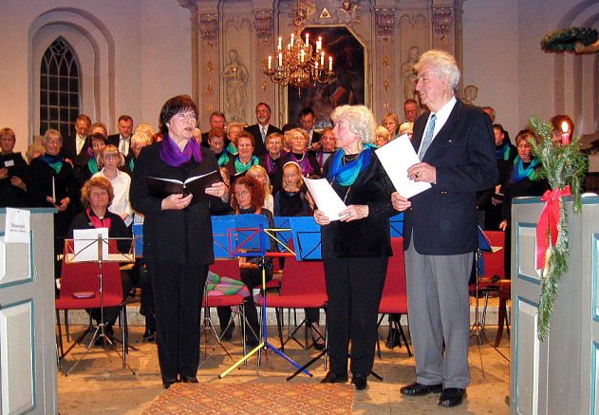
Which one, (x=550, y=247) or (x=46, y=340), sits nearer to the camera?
(x=550, y=247)

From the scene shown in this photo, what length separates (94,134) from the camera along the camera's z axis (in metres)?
9.03

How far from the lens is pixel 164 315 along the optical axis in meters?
4.72

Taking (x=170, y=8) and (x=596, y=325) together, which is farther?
(x=170, y=8)

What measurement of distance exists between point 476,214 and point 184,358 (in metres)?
2.05

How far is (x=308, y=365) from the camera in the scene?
526cm

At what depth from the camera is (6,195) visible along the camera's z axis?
8537 millimetres

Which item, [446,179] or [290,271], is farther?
[290,271]

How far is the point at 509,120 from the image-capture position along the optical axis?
1313 cm

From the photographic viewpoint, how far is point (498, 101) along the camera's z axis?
13.2m

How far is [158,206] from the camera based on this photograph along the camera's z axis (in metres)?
4.63

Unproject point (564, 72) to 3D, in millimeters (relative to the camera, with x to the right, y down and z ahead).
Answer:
(4426, -2253, 12492)

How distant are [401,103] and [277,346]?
7481mm

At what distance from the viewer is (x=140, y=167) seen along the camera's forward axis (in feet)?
15.7

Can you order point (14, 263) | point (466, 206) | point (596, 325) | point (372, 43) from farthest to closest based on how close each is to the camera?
point (372, 43) > point (466, 206) > point (14, 263) > point (596, 325)

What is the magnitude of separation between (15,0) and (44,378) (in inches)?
387

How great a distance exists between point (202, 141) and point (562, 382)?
25.4 feet

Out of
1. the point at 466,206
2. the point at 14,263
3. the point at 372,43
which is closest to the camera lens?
the point at 14,263

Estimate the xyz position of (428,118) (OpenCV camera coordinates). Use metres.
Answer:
(0.78, -0.54, 4.52)

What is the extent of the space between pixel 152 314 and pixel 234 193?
4.26 feet

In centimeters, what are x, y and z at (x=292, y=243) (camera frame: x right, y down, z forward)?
(-5, 27, 560)

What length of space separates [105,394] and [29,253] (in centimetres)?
148

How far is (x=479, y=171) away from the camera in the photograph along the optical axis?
13.9 feet
